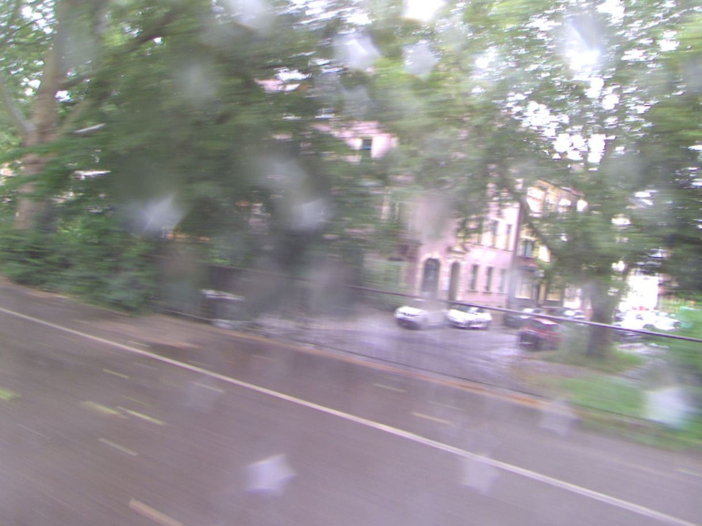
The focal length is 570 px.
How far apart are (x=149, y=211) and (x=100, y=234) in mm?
1262

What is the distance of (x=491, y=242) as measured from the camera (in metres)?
45.9

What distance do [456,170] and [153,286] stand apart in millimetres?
14480

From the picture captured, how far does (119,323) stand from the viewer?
944 cm

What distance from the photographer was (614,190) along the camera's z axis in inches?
657

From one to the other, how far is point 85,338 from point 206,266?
2.31m

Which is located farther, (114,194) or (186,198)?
(114,194)

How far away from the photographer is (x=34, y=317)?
9201mm

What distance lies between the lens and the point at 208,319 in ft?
36.9

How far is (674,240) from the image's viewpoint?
51.6ft

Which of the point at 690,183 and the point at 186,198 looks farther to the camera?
the point at 690,183

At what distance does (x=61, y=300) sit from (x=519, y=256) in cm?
4224

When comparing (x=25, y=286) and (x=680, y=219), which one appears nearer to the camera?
(x=25, y=286)

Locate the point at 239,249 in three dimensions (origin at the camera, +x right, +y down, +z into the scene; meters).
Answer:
(-1.81, -0.21, 9.44)

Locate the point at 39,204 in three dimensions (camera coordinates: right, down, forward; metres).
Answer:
(-6.59, -1.21, 12.59)

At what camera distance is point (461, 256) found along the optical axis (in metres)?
41.4

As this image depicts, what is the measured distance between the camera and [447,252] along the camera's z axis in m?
40.2

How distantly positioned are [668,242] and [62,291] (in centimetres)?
1412

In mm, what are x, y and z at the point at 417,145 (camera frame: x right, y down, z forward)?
(1247, -2099, 10505)

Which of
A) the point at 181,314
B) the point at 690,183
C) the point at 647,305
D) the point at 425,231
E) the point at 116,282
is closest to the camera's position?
the point at 181,314

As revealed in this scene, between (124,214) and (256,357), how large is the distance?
4.06 meters

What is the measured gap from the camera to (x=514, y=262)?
158 ft

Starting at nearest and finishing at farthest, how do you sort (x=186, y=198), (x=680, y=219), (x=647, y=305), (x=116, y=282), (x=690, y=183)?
(x=186, y=198) < (x=116, y=282) < (x=680, y=219) < (x=690, y=183) < (x=647, y=305)
